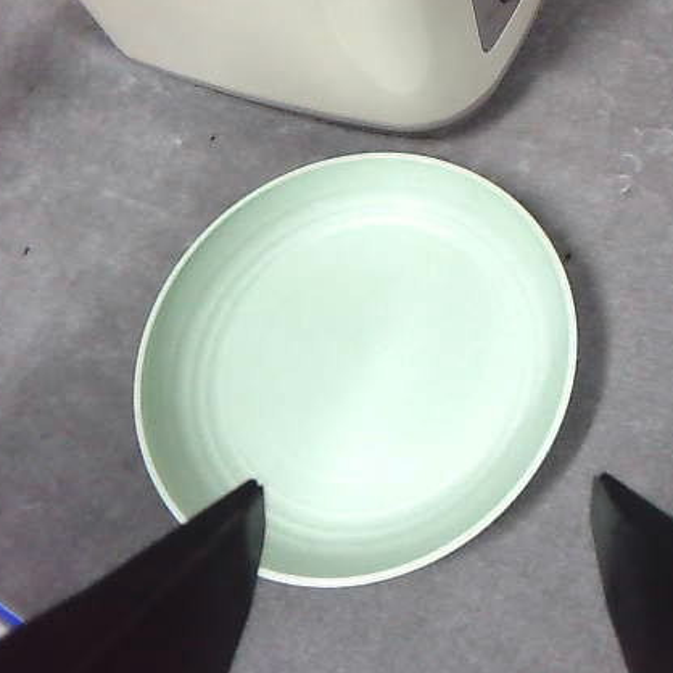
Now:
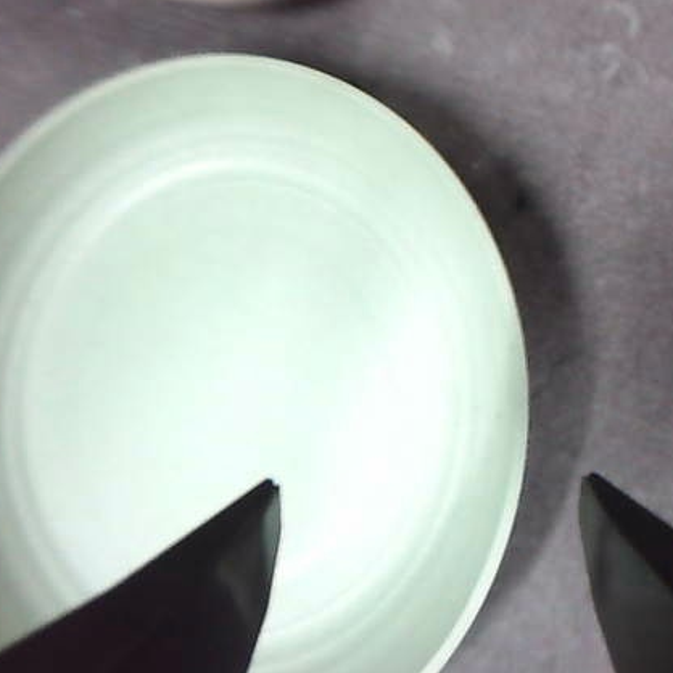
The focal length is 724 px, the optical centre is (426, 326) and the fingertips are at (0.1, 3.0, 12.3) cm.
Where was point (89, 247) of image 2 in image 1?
[280, 265]
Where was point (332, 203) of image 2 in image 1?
[448, 246]
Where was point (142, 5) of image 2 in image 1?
[330, 131]
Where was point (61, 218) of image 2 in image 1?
[265, 245]
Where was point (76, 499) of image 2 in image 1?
[247, 423]
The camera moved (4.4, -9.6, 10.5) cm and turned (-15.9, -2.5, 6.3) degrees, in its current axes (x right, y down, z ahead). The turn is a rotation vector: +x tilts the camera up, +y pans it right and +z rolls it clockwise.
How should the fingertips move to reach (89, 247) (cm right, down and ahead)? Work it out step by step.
Match in image 1: (280, 265)
Lens distortion: small
Corrected for the turn = (280, 265) rotated by (15.9, 2.5, -6.3) degrees = (287, 70)
Shift in x = 287 − 89 = 198 px
Pixels from centre = 287 − 426 = -139 px
Depth = (focal length × move right − pixels from centre × move ahead) / shift = (724 × 4.4 − (-139) × 10.5) / 198 = (3185.6 − (-1459.5)) / 198 = 4645.1 / 198 = 23.5 cm
Right of the camera = (x − centre x) × depth / focal length = (89 − 426) × 23.5 / 724 = -10.9 cm
Down from the camera = (y − centre y) × depth / focal length = (247 − 326) × 23.5 / 724 = -2.6 cm
From the fingertips = (right, down, depth) − fingertips = (-10.9, -2.6, 23.5) − (0.1, 3.0, 12.3) = (-11.0, -5.6, 11.2) cm
Between the fingers? no
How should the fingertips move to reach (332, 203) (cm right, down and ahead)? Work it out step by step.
Match in image 1: (448, 246)
Lens distortion: small
Corrected for the turn = (448, 246) rotated by (15.9, 2.5, -6.3) degrees = (461, 26)
Shift in y = 26 − 203 = -177 px
Pixels from centre = 26 − 326 = -300 px
Depth = (focal length × move down − pixels from centre × move ahead) / shift = (724 × (-9.6) − (-300) × 10.5) / (-177) = (-6950.4 − (-3150)) / (-177) = -3800.4 / (-177) = 21.5 cm
Right of the camera = (x − centre x) × depth / focal length = (332 − 426) × 21.5 / 724 = -2.8 cm
Down from the camera = (y − centre y) × depth / focal length = (203 − 326) × 21.5 / 724 = -3.7 cm
From the fingertips = (right, down, depth) − fingertips = (-2.8, -3.7, 21.5) − (0.1, 3.0, 12.3) = (-2.9, -6.7, 9.2) cm
Between the fingers? no
